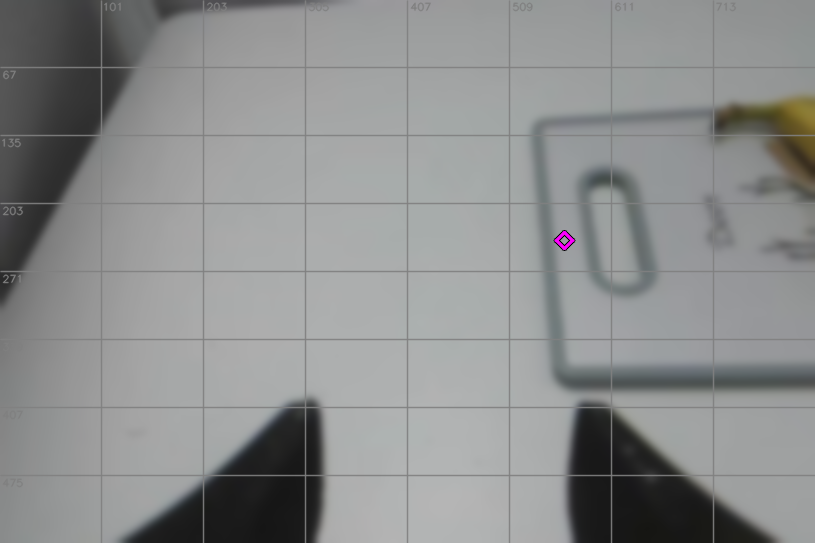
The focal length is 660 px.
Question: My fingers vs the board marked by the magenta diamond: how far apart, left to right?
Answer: right by 84 mm

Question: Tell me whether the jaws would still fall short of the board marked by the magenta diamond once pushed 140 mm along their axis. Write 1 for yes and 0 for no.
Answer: 1

